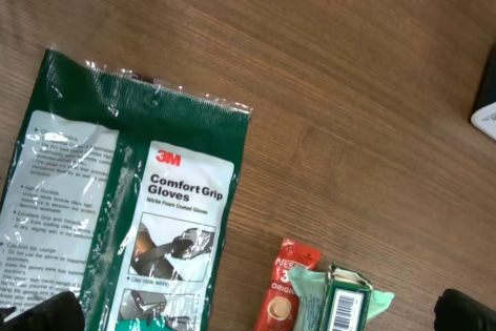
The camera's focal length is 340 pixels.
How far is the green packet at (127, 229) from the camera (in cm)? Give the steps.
Actual size ≈ 13.4 cm
Opposite edges: (2, 197), (220, 254)
Apparent size = √((220 − 2)² + (254 − 197)²) = 225 px
Depth = focal length × actual size / apparent size = 340 × 13.4 / 225 = 20.2 cm
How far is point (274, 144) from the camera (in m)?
0.267
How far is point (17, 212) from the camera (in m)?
0.194
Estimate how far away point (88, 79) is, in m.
0.222
